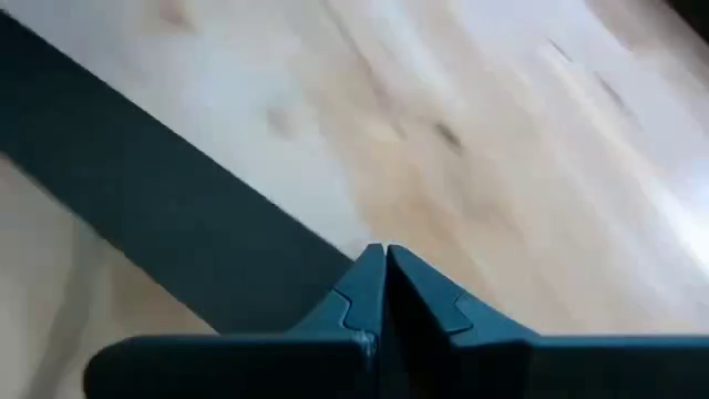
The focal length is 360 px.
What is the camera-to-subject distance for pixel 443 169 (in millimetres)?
207

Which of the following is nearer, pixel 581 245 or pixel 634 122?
pixel 581 245

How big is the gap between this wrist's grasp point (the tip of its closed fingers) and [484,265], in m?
0.10

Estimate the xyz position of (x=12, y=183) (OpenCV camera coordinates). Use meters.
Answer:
(-0.184, -0.009, 0.191)

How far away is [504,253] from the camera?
0.19 meters

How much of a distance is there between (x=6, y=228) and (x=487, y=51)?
0.971 ft

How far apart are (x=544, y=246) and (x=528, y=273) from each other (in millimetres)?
18

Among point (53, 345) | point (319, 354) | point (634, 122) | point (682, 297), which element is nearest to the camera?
point (319, 354)

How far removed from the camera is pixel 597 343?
0.03 metres

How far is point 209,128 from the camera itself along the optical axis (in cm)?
20.7

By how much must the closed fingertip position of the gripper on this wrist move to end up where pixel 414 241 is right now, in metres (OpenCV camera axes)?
(0.021, 0.003, 0.083)

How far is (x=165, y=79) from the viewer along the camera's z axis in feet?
0.71

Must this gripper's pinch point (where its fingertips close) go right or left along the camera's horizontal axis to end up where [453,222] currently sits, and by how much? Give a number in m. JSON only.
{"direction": "right", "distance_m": 0.043}

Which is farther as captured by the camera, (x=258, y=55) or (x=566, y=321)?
(x=258, y=55)

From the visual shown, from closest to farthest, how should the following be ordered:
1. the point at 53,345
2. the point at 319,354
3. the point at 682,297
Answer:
the point at 319,354 < the point at 53,345 < the point at 682,297

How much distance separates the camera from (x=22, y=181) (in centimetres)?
19.1

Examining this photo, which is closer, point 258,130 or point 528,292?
point 528,292

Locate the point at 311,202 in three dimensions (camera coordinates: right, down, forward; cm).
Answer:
(-2.4, 0.1, 19.6)

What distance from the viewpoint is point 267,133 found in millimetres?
208

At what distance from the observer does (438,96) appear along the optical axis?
223 mm

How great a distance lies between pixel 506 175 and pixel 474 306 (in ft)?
0.52

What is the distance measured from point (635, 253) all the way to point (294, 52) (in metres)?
0.23

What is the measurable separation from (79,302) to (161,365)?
0.18 m

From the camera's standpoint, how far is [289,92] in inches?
8.59

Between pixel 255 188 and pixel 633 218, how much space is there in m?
0.21

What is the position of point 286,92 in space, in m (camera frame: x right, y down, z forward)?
(-0.042, -0.066, 0.218)

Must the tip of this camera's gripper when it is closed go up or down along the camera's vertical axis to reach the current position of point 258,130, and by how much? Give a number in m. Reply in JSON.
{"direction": "up", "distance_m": 0.059}
